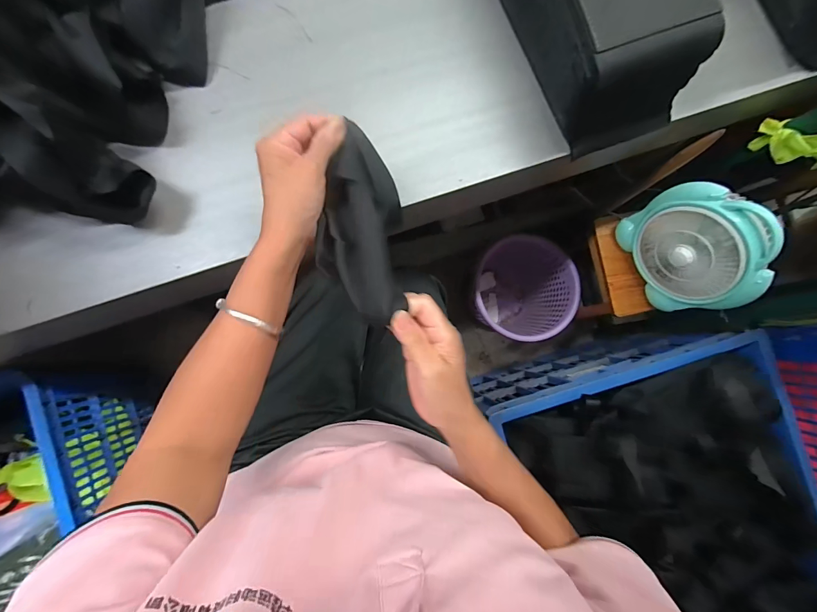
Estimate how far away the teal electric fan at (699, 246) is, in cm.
68.7
